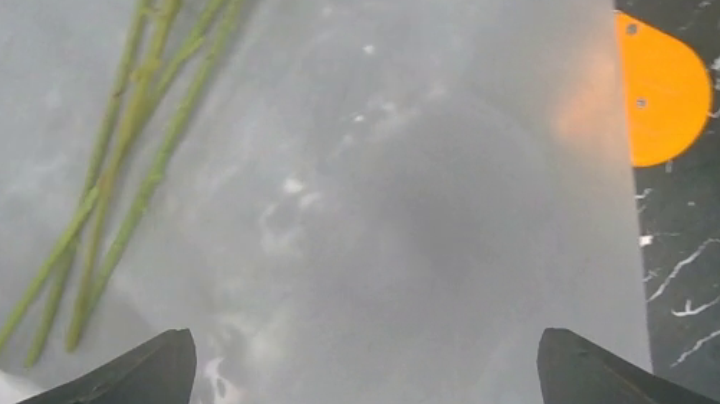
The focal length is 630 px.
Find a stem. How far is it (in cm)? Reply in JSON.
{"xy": [91, 197], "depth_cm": 31.9}
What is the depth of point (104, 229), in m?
0.320
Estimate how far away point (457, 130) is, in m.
0.291
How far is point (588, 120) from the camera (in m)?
0.283
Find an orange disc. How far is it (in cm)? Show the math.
Position in the image: (666, 75)
Endpoints: (661, 32), (675, 157)
Span in the image = √((675 - 661)² + (157 - 32)²) = 126 px
Physical span ≈ 5.3 cm
Depth = focal length · physical span / span in the image = 630 · 5.3 / 126 = 26.5 cm
